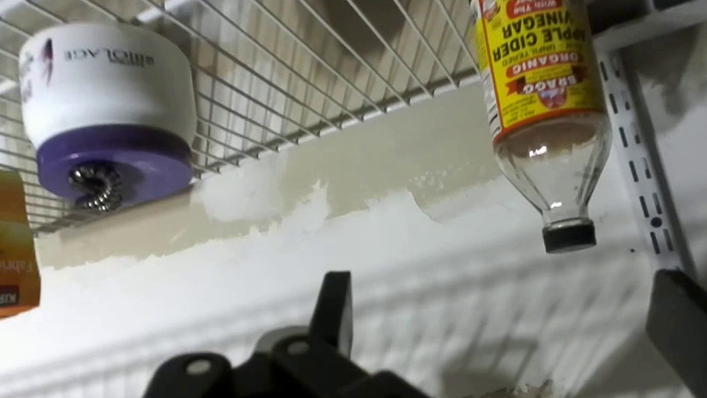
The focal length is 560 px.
Query: Please report the distance between the lens and the spot at pixel (x=569, y=178).
A. 62.8 cm
B. 31.7 cm
Result: B
Query: How far would I have to move to get from the spot at pixel (x=569, y=178) to the spot at pixel (x=253, y=393) in a straight line?
A. 25.8 cm
B. 13.0 cm
C. 6.5 cm
Result: A
Query: Find the distance between the spot at pixel (x=642, y=229) and the camera.
A. 22.9 cm
B. 45.2 cm
C. 89.3 cm
Result: B
